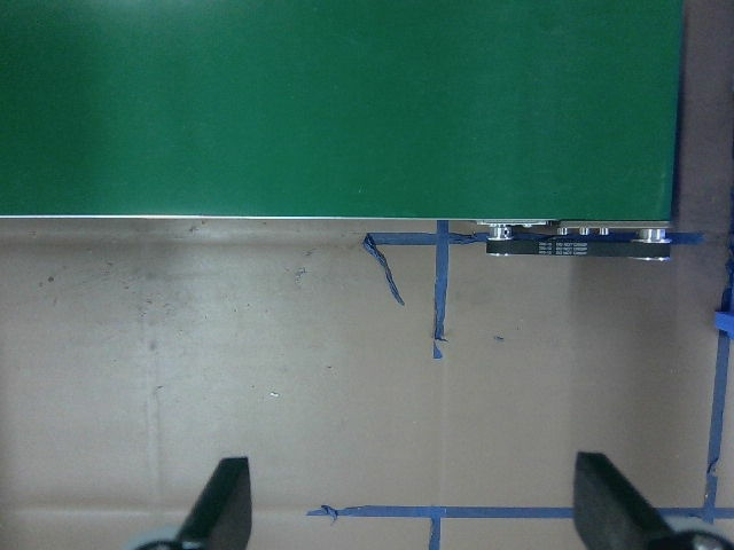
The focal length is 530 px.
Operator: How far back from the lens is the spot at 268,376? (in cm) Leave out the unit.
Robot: 45.5
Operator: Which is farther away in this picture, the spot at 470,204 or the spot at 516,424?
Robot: spot at 516,424
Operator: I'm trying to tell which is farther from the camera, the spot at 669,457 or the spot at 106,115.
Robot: spot at 669,457
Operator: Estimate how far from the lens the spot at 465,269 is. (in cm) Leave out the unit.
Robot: 44.2
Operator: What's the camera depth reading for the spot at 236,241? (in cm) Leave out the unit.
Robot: 44.3
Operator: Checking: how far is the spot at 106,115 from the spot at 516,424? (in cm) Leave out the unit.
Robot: 39.8
